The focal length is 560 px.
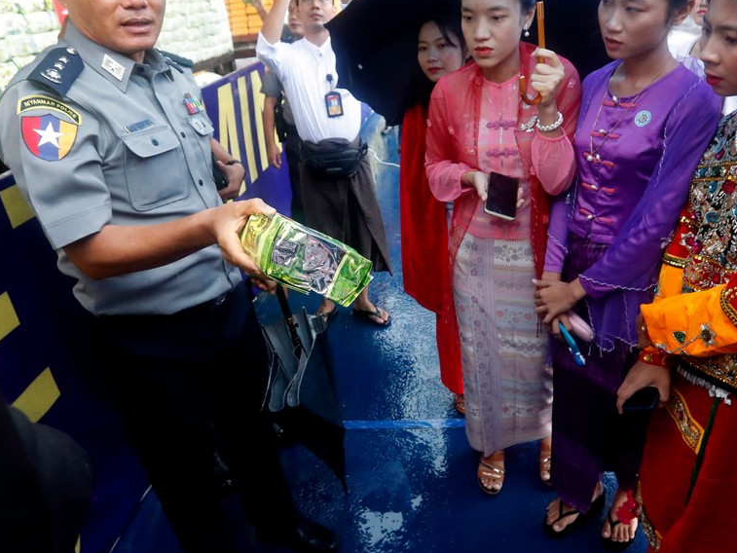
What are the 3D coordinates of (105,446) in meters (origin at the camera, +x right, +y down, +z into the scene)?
(-0.99, 0.65, 2.31)

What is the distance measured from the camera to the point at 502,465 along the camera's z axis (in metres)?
2.34

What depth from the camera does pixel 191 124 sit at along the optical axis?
1.74m

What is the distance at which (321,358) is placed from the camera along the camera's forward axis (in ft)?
6.47

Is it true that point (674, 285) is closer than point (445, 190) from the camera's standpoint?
Yes

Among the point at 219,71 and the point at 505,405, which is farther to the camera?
the point at 219,71

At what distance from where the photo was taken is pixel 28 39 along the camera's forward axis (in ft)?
9.59

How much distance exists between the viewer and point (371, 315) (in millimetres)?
3605

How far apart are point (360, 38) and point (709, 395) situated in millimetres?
1794

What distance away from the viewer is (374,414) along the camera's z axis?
2.84 meters

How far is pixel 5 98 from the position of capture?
1452 mm

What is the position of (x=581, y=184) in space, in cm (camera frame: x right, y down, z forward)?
(67, -29, 169)

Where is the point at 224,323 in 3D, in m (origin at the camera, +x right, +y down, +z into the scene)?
(-0.44, 0.15, 1.84)

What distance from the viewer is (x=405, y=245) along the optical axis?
2457 mm

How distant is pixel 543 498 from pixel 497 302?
86 centimetres

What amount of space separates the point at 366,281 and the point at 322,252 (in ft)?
0.43

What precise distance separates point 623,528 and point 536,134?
146cm

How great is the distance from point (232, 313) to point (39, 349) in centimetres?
68

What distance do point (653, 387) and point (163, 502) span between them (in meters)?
1.51

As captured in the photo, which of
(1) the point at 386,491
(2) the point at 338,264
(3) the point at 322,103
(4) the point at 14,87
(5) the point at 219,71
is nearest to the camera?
(2) the point at 338,264

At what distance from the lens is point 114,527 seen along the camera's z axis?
7.69 feet

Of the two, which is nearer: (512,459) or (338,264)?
(338,264)

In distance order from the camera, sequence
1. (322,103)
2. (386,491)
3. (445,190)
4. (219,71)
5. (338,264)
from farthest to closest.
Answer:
1. (219,71)
2. (322,103)
3. (386,491)
4. (445,190)
5. (338,264)
